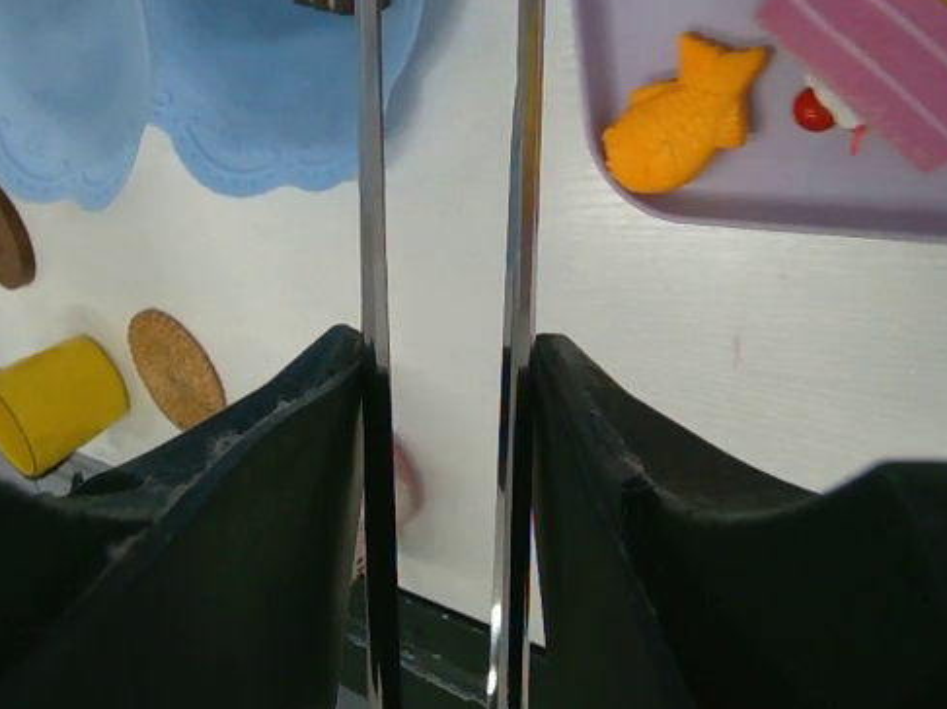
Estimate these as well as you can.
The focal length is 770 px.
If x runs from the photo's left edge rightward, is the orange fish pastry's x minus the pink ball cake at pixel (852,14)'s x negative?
yes
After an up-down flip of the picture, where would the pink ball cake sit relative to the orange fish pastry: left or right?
right
